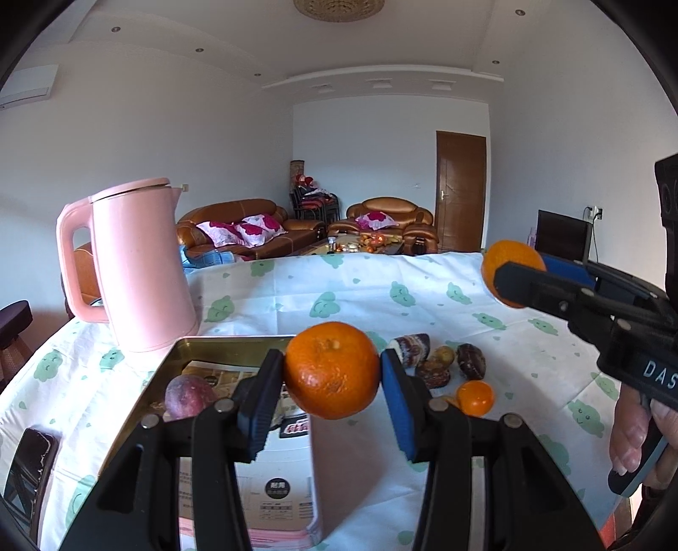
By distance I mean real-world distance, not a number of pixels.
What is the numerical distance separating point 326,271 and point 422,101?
4.543 m

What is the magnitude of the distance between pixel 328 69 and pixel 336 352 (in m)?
4.244

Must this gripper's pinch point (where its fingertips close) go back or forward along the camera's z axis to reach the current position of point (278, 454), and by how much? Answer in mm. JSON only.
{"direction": "forward", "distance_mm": 45}

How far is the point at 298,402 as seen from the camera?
10.5 cm

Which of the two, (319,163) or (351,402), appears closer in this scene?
(351,402)

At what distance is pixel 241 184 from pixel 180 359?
3580 millimetres

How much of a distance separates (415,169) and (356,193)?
1117 mm

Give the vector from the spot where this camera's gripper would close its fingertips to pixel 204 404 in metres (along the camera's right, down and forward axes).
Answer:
(-0.104, 0.059, 0.049)

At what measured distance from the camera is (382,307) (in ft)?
1.412

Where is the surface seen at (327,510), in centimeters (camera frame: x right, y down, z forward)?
(-0.3, 15.3, 13.1)

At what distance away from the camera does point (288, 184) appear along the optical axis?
14.490 ft

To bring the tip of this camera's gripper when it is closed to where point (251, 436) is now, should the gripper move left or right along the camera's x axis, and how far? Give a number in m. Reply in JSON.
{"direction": "left", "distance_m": 0.024}

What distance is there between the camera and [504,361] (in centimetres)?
27.2

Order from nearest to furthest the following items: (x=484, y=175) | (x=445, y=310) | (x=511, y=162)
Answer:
1. (x=445, y=310)
2. (x=511, y=162)
3. (x=484, y=175)

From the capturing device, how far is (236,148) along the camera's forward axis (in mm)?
3048

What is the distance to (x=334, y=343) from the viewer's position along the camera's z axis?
110 mm

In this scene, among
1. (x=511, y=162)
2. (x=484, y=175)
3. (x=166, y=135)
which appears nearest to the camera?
(x=166, y=135)

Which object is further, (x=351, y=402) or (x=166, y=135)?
(x=166, y=135)

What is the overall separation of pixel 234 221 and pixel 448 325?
2924 millimetres

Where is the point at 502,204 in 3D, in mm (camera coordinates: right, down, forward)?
(2503, -1257, 3040)

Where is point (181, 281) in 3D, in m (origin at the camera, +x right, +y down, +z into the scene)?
(-0.209, -0.012, 0.317)

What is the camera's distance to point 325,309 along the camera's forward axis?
42.2 centimetres

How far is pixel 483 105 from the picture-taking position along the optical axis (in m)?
2.995

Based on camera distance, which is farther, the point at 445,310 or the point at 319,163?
the point at 319,163

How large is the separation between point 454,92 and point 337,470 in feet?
15.670

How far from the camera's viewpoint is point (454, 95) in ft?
10.014

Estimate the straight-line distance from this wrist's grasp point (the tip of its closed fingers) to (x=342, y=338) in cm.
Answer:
2.3
